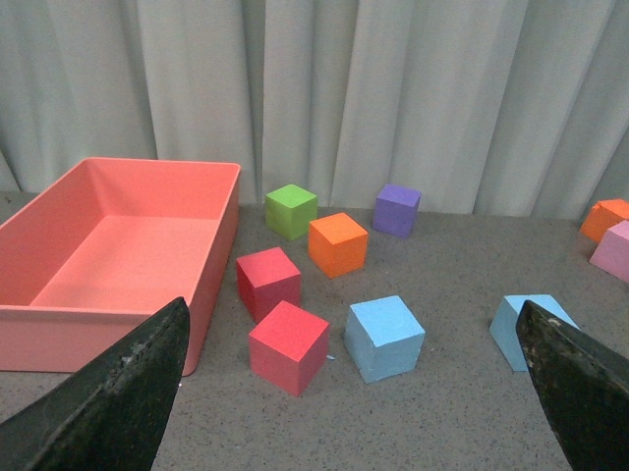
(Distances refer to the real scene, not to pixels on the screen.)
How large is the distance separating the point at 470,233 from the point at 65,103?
0.72 meters

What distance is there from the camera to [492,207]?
2.448ft

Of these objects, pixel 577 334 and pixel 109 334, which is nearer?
pixel 577 334

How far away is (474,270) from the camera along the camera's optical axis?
0.59 metres

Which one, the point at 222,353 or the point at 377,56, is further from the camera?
the point at 377,56

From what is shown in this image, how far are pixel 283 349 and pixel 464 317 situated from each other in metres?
0.26

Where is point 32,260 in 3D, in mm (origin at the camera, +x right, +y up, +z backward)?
(-350, -24, -483)

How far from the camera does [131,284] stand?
1.718ft

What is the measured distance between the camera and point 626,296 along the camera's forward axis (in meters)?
0.56

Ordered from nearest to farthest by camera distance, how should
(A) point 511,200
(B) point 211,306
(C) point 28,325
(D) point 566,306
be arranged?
(C) point 28,325
(B) point 211,306
(D) point 566,306
(A) point 511,200

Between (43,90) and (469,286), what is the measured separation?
0.74 m

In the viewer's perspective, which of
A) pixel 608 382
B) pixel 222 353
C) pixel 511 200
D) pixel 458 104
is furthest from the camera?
pixel 511 200

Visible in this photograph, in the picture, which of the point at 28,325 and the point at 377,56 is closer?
the point at 28,325

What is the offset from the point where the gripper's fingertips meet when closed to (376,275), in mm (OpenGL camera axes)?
(81, -31, -469)

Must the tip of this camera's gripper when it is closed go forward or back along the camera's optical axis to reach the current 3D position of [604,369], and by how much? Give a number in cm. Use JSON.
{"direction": "back", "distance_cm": 2.9}

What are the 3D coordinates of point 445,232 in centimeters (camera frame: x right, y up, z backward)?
(22.9, 1.6, -68.1)

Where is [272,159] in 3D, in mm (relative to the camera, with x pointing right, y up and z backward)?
(-70, 139, -668)

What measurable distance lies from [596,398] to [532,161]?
705 mm

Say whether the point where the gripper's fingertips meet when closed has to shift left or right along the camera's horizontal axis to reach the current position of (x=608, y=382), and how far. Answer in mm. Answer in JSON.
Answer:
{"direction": "right", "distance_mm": 44}

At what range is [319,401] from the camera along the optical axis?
393 millimetres

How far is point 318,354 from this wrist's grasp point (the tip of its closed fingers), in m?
0.32

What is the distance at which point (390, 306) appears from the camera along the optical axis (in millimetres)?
427

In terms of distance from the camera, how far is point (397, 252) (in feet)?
2.03

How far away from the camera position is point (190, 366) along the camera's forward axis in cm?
39.9

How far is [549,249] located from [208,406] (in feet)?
1.92

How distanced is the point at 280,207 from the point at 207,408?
32.1 cm

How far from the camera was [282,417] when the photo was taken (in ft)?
1.24
